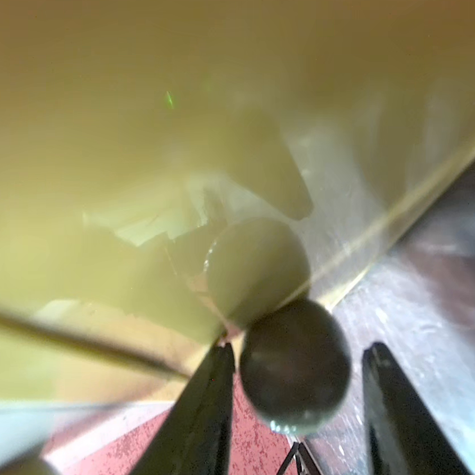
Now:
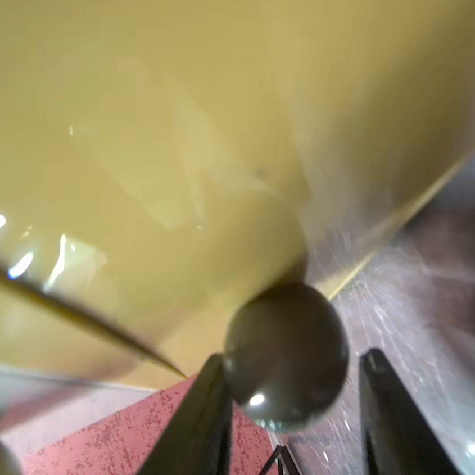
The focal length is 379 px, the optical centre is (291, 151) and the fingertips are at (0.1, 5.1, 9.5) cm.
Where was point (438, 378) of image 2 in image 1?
[436, 374]
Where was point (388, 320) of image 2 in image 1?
[389, 321]
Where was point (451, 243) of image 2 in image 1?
[441, 251]
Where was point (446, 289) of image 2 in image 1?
[440, 292]
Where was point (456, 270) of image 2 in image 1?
[447, 275]
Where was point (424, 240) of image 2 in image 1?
[416, 251]
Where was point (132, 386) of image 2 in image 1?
[159, 401]
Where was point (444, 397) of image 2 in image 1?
[443, 390]
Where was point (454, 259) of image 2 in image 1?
[444, 266]
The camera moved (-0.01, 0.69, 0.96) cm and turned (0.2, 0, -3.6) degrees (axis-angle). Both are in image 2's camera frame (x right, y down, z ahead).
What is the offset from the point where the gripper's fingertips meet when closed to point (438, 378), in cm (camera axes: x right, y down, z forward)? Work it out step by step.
In image 1: (436, 374)
Lens distortion: small, but non-square pixels can throw off triangulation
Estimated depth ≈ 9.9 cm
Right of the camera ≈ 3.9 cm
Down from the camera ≈ 5.6 cm
From the fingertips = (right, down, depth) - fingertips = (3.9, 5.6, 9.9) - (0.1, 5.1, 9.5) = (3.8, 0.5, 0.4) cm
Would the fingertips close on that exact spot? maybe
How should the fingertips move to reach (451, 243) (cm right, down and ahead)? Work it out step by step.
In image 1: (441, 251)
Lens distortion: small
Corrected for the turn = (441, 251) rotated by (-0.2, 0, 3.6) degrees = (435, 262)
Parallax in y = 262 - 243 = 19 px
Pixels from centre = 262 - 151 = 111 px
Depth = (focal length * move down - pixels from centre * move ahead) / parallax = (379 * 0.69 - 111 * 0.96) / 19 = (261.51 - 106.56) / 19 = 154.95 / 19 = 8.2 cm
Right of the camera ≈ 3.5 cm
Down from the camera ≈ 1.8 cm
From the fingertips = (right, down, depth) - fingertips = (3.5, 1.8, 8.2) - (0.1, 5.1, 9.5) = (3.4, -3.3, -1.3) cm
Would the fingertips close on that exact spot? no
